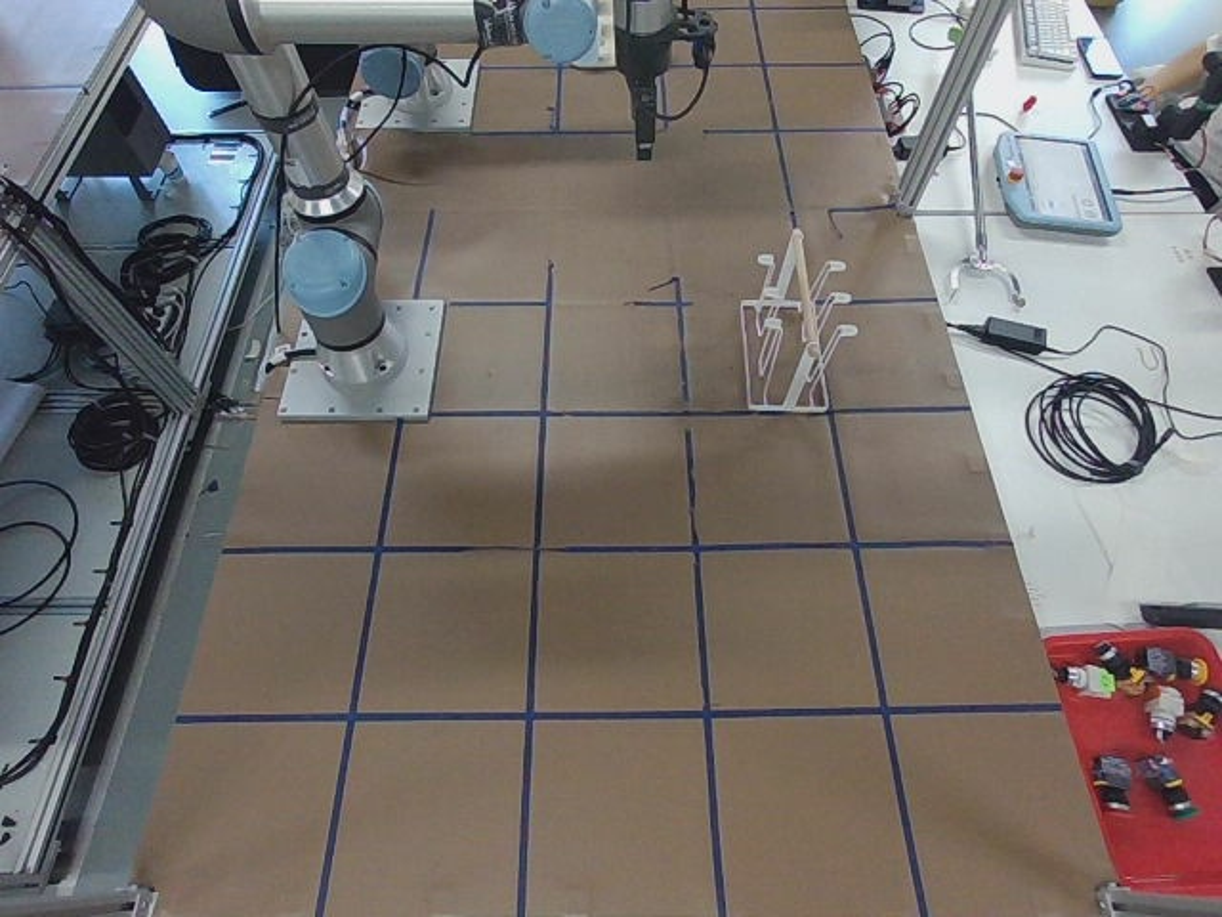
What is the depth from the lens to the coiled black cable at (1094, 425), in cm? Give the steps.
Edges: (1051, 382), (1137, 468)
True size: about 20.2 cm
Size in the image = sqrt((1137 - 1051)^2 + (468 - 382)^2) = 122 px
Focal length: about 700 px
Depth = focal length * true size / size in the image = 700 * 20.2 / 122 = 115.9 cm
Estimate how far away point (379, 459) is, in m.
1.143
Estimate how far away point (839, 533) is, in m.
1.071
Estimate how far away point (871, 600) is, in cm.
102.0
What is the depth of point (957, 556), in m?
1.048
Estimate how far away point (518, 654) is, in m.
0.984
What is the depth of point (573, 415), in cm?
118.2
